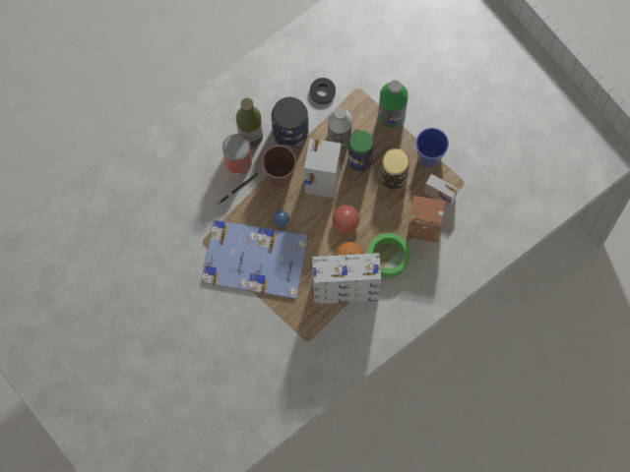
Question: Measure the bottle seen at [340, 126] to point [231, 303], straight line. Tell me briefly.
Answer: A straight line from the bottle seen at [340, 126] to point [231, 303] would be 0.49 meters long.

Question: What depth would a depth sensor at the camera report for the cup seen at [431, 147]? Tell me briefly.
Answer: The distance between the lens and the cup seen at [431, 147] is 4.38 meters.

Question: Is it more than 9 meters from the camera to point [300, 228]?
Answer: no

Question: Estimate depth: the bottle seen at [340, 126]. Tell me briefly.
Answer: The bottle seen at [340, 126] sits 4.26 meters from the camera.

Question: does point [293, 250] exceed 3 meters in distance from the camera
Answer: yes

Question: Is the gap between the camera and point [340, 217] smaller than 2 meters?
Answer: no

Question: What's the camera's distance to point [434, 155]? Tell me briefly.
Answer: Relative to the camera, point [434, 155] sits at a depth of 4.37 meters.

Question: Distance, point [148, 150] to the cup seen at [431, 147]? Tell me briefly.
Answer: The real-world distance between point [148, 150] and the cup seen at [431, 147] is approximately 0.69 meters.

